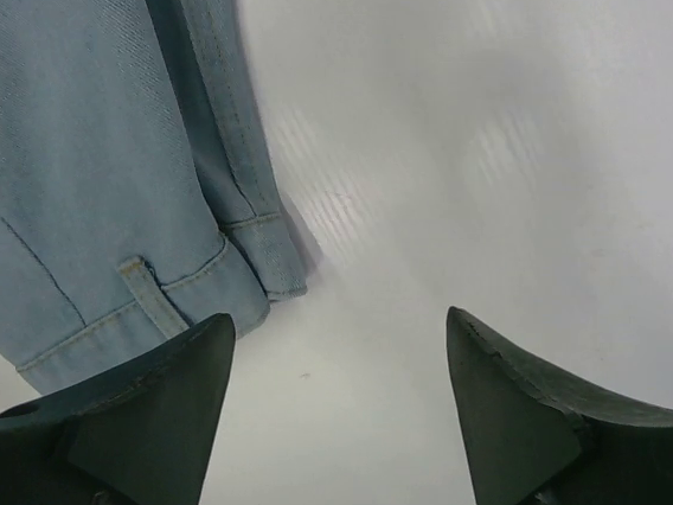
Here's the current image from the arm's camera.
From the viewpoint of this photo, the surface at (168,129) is 19.6 cm away.
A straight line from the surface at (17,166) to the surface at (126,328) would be 8.5 cm long.
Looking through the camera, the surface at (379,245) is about 23.8 cm away.
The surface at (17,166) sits 21.0 cm from the camera.
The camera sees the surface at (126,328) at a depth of 21.9 cm.
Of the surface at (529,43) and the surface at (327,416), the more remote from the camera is the surface at (327,416).
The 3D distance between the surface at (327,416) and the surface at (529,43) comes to 23.5 cm.
